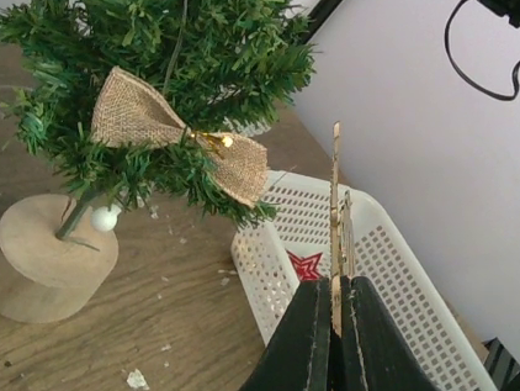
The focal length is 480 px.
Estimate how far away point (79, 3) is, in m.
0.277
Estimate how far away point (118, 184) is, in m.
0.254
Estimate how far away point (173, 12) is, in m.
0.256
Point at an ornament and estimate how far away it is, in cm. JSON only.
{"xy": [306, 265], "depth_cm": 61.8}
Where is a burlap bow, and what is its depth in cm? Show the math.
Pixel: (133, 114)
Edge pixels: (97, 99), (264, 182)
Span in the image = √((264 − 97)² + (182 − 99)²) = 186 px
Actual span ≈ 10.7 cm
Depth = focal length × actual span ÷ span in the image = 480 × 10.7 ÷ 186 = 27.6 cm
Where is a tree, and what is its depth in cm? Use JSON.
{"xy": [113, 3], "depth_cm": 23.3}
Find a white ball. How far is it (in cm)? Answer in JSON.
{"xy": [102, 216], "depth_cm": 29.0}
